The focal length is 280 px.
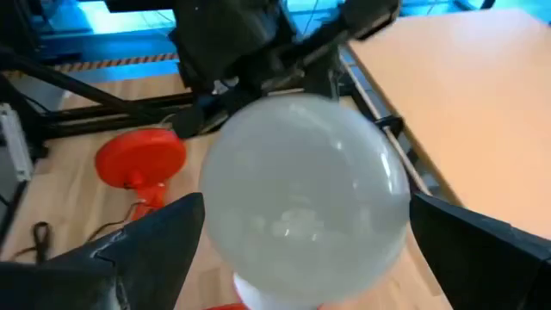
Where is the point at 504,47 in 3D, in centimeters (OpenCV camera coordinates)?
(71.2, -34.8, 88.5)

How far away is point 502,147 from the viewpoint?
613 mm

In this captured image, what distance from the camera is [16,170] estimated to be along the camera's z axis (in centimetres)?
55.0

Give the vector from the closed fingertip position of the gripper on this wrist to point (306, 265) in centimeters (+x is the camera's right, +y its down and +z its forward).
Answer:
(-0.1, 2.5, 0.4)

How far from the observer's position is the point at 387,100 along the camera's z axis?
70.5 centimetres

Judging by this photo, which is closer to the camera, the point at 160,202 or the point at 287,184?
the point at 287,184

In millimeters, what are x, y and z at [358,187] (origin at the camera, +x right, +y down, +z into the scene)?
(30, 12, 108)

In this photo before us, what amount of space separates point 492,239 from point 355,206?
0.152ft

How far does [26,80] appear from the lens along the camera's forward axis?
59.2 centimetres

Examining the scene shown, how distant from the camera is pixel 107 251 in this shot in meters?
0.06

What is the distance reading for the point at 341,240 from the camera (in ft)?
0.36

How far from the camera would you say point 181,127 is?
0.705 ft

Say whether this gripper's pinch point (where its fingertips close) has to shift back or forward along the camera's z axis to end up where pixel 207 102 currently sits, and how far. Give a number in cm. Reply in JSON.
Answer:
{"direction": "forward", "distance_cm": 10.2}

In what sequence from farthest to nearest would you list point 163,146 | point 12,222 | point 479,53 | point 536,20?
1. point 536,20
2. point 479,53
3. point 12,222
4. point 163,146

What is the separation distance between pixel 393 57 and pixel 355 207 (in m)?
0.84

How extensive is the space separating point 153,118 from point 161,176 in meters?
0.22

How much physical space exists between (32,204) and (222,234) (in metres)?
0.60

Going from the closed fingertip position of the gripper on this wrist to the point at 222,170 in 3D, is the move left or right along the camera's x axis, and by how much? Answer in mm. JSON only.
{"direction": "left", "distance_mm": 35}

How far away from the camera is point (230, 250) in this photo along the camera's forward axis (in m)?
0.12

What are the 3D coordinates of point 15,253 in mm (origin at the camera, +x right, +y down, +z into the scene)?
(-440, 160, 458)

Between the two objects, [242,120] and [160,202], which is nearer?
[242,120]

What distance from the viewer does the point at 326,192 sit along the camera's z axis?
0.359 feet

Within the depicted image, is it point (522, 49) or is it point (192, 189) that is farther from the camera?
point (522, 49)

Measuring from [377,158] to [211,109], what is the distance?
143 mm

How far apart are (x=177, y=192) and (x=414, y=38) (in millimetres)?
859

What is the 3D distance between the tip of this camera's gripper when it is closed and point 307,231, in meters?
0.01

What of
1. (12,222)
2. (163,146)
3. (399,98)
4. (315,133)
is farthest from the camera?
(399,98)
